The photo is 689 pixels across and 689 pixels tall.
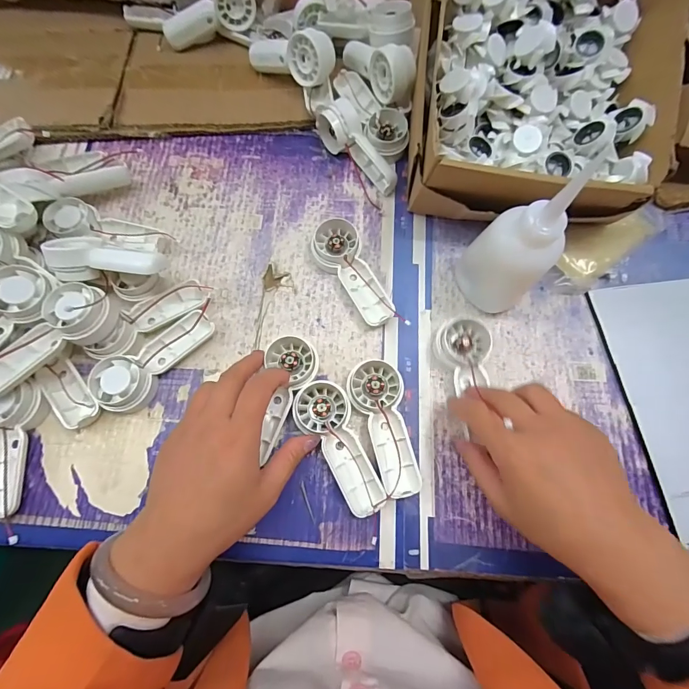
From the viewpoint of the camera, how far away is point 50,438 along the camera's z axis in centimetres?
31.7

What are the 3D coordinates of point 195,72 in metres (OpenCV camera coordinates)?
(-0.178, -0.326, 0.446)

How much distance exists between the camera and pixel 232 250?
0.377 m

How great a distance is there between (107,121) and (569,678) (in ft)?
2.188

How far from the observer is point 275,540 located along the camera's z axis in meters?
0.294

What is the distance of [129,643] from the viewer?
203 millimetres

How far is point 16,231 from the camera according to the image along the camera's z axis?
1.048ft

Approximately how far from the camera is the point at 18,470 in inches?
11.74

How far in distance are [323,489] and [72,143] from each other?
0.456 metres

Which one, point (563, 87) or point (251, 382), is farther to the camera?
point (563, 87)

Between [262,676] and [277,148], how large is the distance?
0.473 meters

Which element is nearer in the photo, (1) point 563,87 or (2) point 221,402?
(2) point 221,402

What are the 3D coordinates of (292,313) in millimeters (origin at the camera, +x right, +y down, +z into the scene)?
(-50, -30, 355)

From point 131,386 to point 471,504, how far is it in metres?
0.294

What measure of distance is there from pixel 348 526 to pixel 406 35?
472mm

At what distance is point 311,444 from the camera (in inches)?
11.60

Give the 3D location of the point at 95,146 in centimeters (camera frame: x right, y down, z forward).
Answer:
(-27.7, -22.1, 41.5)

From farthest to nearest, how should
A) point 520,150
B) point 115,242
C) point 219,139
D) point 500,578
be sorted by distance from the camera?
1. point 219,139
2. point 115,242
3. point 520,150
4. point 500,578

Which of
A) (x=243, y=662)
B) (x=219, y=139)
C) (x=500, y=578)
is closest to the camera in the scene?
(x=243, y=662)

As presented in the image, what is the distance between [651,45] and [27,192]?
558 millimetres

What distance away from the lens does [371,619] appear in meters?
0.275

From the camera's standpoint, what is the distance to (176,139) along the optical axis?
41.8cm

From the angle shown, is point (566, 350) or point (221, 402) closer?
point (221, 402)
